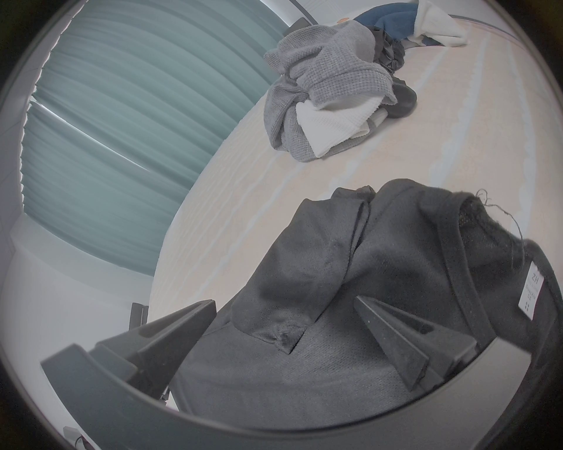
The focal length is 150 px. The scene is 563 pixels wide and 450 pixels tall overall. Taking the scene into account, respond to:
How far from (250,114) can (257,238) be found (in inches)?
31.72

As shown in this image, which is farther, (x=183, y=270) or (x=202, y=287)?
(x=183, y=270)

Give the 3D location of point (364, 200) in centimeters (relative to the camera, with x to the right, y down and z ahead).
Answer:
(6.3, -1.8, 10.5)

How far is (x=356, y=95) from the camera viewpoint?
0.330 ft

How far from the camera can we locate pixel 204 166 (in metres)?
1.218

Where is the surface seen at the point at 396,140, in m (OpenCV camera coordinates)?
(0.115, -0.085, 0.117)

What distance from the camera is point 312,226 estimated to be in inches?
5.24

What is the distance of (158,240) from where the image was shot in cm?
152.6

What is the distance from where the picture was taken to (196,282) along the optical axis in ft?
0.947

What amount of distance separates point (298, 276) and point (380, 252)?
65 millimetres

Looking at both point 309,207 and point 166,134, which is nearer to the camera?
point 309,207

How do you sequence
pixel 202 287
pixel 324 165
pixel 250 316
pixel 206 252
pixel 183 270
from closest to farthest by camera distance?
pixel 250 316
pixel 324 165
pixel 202 287
pixel 206 252
pixel 183 270

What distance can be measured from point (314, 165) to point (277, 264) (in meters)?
0.130

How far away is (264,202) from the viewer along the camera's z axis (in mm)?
225

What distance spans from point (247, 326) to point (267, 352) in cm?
3.0

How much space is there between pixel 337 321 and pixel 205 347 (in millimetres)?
207

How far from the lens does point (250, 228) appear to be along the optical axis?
0.733ft

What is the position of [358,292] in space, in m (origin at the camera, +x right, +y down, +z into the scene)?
(0.051, 0.044, 0.088)

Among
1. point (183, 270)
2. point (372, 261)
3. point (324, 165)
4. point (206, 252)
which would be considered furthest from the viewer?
point (183, 270)

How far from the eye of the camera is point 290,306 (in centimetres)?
11.5

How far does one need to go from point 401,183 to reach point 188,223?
0.668m

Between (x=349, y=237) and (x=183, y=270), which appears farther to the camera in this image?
(x=183, y=270)

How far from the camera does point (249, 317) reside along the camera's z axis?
5.09 inches
